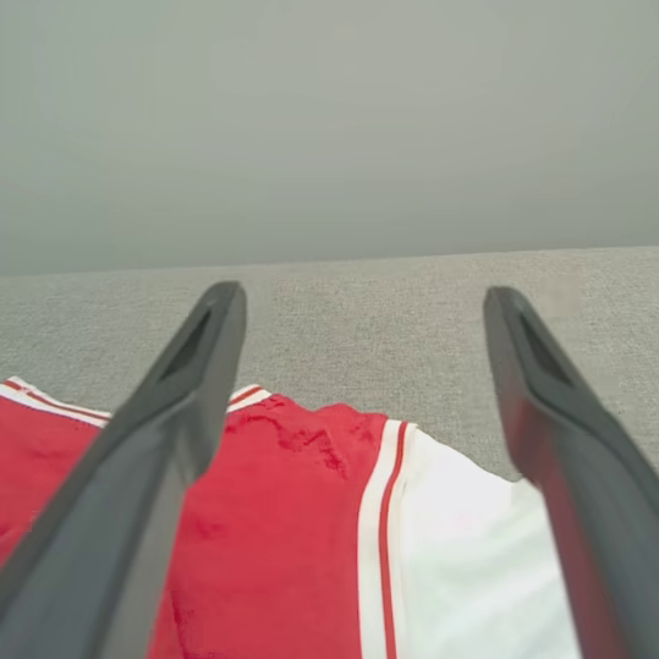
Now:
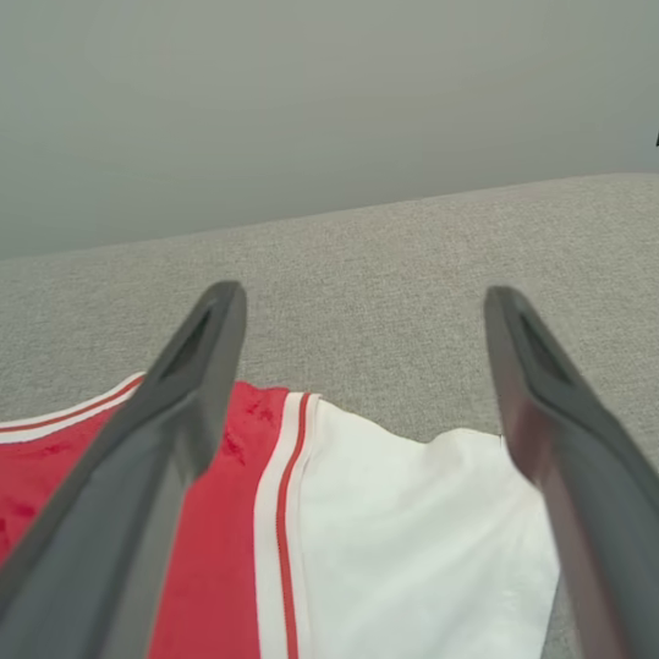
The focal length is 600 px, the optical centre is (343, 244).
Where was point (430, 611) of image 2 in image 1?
[516, 632]
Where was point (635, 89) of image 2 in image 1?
out of view
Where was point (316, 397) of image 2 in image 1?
[412, 427]
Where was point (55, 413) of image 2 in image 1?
hidden
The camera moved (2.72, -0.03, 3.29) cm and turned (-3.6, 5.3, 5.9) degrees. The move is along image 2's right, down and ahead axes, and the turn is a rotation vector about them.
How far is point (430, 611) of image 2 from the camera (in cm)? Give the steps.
In image 1: (516, 632)
Lens distortion: small
Without the rotation = (516, 632) rotated by (3.6, -5.3, -5.9) degrees = (487, 557)
Shift in x = 487 - 430 = 57 px
Pixels from centre = 487 - 343 = 144 px
Depth = (focal length * move right - pixels from centre * move ahead) / shift = (600 * 2.72 - 144 * 3.29) / 57 = (1632 - 473.76) / 57 = 1158.24 / 57 = 20.3 cm
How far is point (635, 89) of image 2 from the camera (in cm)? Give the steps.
In image 1: out of view, so can't triangulate
Estimated depth ≈ 61.2 cm
